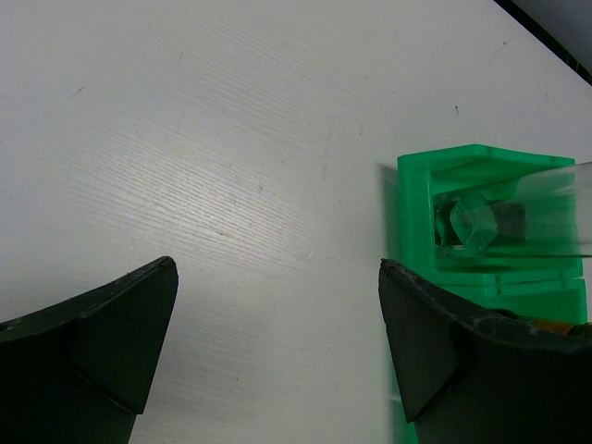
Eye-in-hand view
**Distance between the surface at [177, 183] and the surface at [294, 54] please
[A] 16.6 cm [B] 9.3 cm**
A

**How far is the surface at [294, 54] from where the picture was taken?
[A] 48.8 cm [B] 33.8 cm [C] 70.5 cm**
B

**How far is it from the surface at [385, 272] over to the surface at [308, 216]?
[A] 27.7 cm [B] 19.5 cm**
B

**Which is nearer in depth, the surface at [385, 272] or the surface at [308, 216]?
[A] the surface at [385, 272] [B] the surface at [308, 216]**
A

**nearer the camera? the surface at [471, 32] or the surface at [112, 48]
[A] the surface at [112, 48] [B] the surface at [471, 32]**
A

